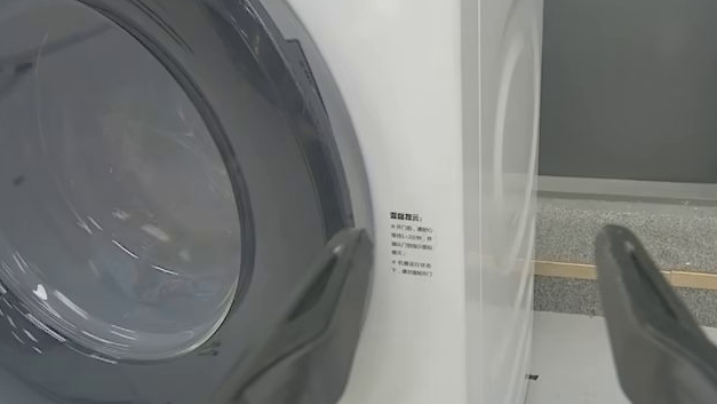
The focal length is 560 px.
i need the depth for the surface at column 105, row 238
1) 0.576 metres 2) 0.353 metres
1)
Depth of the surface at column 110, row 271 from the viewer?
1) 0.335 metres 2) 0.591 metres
2)
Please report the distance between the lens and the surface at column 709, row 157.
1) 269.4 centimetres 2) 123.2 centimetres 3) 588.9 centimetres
2)
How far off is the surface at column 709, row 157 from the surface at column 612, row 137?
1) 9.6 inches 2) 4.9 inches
1)
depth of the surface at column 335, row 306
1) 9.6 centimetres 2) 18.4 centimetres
1)
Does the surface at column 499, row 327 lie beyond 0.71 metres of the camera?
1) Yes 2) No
2)
